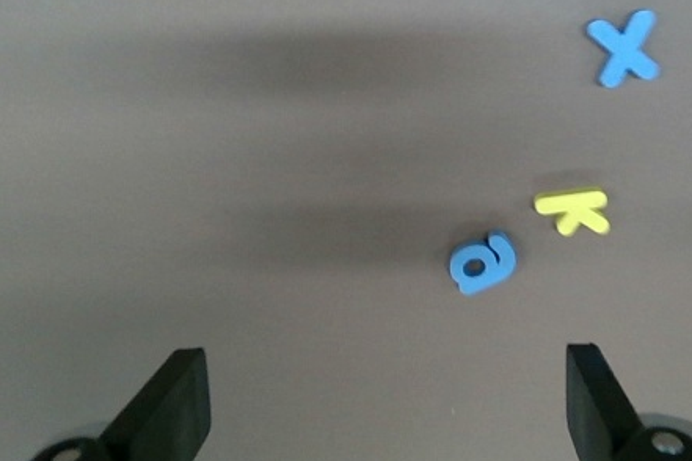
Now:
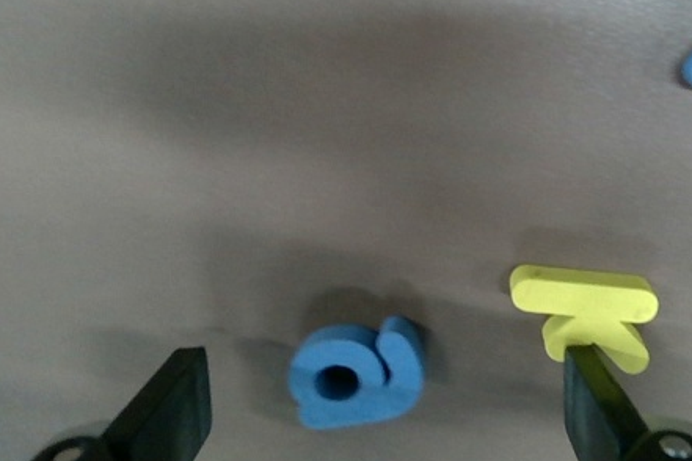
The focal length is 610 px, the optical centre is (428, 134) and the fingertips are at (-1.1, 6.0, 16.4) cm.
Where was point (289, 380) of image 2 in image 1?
[451, 272]
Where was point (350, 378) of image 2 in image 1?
[480, 264]
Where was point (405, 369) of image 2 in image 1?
[505, 253]
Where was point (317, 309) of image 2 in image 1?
[456, 235]
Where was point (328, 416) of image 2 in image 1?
[474, 285]
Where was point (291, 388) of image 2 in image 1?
[452, 275]
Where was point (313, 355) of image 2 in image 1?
[460, 256]
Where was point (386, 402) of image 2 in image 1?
[500, 271]
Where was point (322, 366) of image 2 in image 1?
[465, 261]
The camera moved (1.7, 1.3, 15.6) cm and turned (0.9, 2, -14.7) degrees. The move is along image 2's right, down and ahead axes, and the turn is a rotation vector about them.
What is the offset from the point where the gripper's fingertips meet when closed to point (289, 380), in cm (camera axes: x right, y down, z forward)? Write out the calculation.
Same point in image 1: (451, 272)
Lens distortion: small
Corrected for the turn = (451, 272) rotated by (-0.9, -2, 14.7) degrees = (393, 281)
Shift in x = 393 - 289 = 104 px
Pixels from centre = 393 - 428 = -35 px
Depth = (focal length * move right - pixels from centre * move ahead) / shift = (610 * 1.7 - (-35) * 15.6) / 104 = (1037 - (-546)) / 104 = 1583 / 104 = 15.2 cm
Right of the camera = (x - centre x) * depth / focal length = (289 - 428) * 15.2 / 610 = -3.5 cm
Down from the camera = (y - centre y) * depth / focal length = (380 - 134) * 15.2 / 610 = 6.1 cm
From the fingertips = (right, down, depth) - fingertips = (-3.5, 6.1, 15.2) - (-1.1, 6.0, 16.4) = (-2.4, 0.1, -1.2) cm
Would closing now pinch that exact spot? maybe
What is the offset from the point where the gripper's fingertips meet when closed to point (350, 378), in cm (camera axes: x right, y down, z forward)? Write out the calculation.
Same point in image 1: (480, 264)
Lens distortion: small
Corrected for the turn = (480, 264) rotated by (-0.9, -2, 14.7) degrees = (423, 280)
Shift in y = 280 - 378 = -98 px
Pixels from centre = 280 - 134 = 146 px
Depth = (focal length * move down - pixels from centre * move ahead) / shift = (610 * 1.3 - 146 * 15.6) / (-98) = (793 - 2277.6) / (-98) = -1484.6 / (-98) = 15.1 cm
Right of the camera = (x - centre x) * depth / focal length = (350 - 428) * 15.1 / 610 = -1.9 cm
Down from the camera = (y - centre y) * depth / focal length = (378 - 134) * 15.1 / 610 = 6.0 cm
From the fingertips = (right, down, depth) - fingertips = (-1.9, 6.0, 15.1) - (-1.1, 6.0, 16.4) = (-0.8, 0.0, -1.3) cm
Would closing now pinch that exact spot? yes
